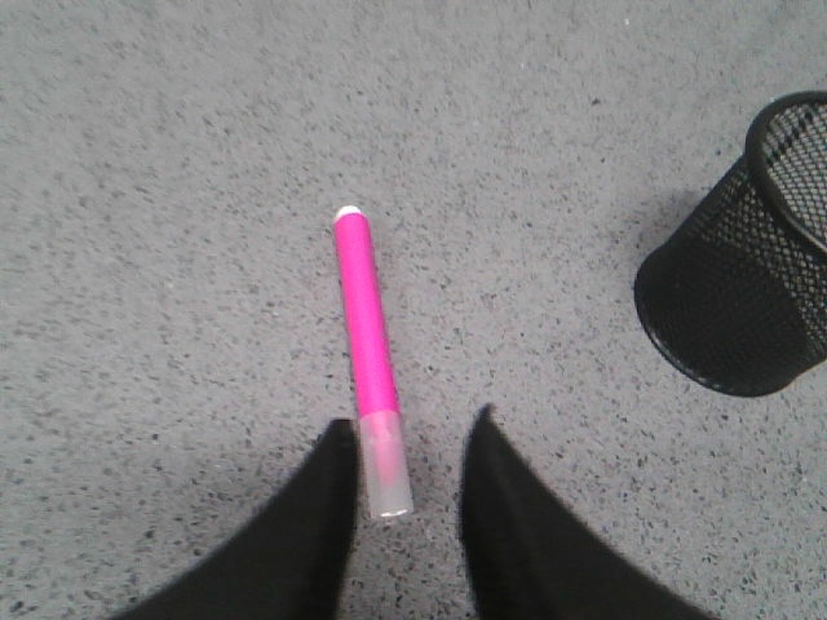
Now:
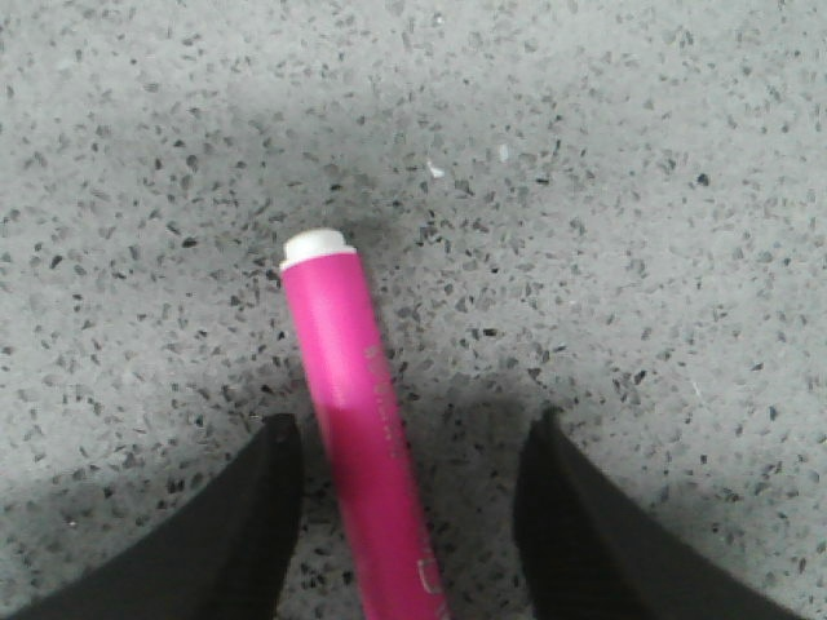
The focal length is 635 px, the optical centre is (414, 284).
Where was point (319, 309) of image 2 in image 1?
[351, 229]
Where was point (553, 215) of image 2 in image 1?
[462, 230]
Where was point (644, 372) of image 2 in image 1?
[496, 293]
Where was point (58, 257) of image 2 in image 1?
[238, 209]
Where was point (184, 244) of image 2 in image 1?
[291, 212]
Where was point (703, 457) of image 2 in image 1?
[523, 332]
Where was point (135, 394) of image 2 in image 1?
[261, 264]
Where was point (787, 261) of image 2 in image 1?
[567, 259]
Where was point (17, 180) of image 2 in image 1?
[226, 179]
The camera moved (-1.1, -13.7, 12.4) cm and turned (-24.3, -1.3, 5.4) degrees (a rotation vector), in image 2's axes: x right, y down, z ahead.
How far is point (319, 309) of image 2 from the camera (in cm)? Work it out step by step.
Match in image 1: (351, 229)
Lens distortion: small
Without the rotation = (351, 229) rotated by (24.3, 1.3, -5.4) degrees = (338, -64)
Disparity in y = -64 − 309 = -373 px
Pixels from centre = -64 − 284 = -348 px
Depth = (focal length × move down − pixels from centre × move ahead) ÷ disparity = (635 × (-13.7) − (-348) × 12.4) ÷ (-373) = (-8699.5 − (-4315.2)) ÷ (-373) = -4384.3 ÷ (-373) = 11.8 cm
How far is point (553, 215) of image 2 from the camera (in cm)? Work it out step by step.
Match in image 1: (462, 230)
Lens distortion: small
Without the rotation = (462, 230) rotated by (24.3, 1.3, -5.4) degrees = (464, -76)
Disparity in y = -76 − 215 = -291 px
Pixels from centre = -76 − 284 = -360 px
Depth = (focal length × move down − pixels from centre × move ahead) ÷ disparity = (635 × (-13.7) − (-360) × 12.4) ÷ (-291) = (-8699.5 − (-4464)) ÷ (-291) = -4235.5 ÷ (-291) = 14.6 cm
